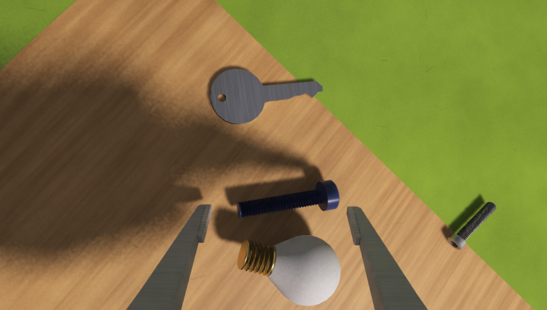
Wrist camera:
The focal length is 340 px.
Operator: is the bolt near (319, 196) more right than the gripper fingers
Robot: yes
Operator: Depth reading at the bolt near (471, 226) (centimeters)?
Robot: 20.2 cm
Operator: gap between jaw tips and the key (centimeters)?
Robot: 5.7 cm
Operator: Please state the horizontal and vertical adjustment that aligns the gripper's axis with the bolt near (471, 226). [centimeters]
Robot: right 11.3 cm, then down 3.6 cm
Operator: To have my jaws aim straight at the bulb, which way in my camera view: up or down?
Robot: down
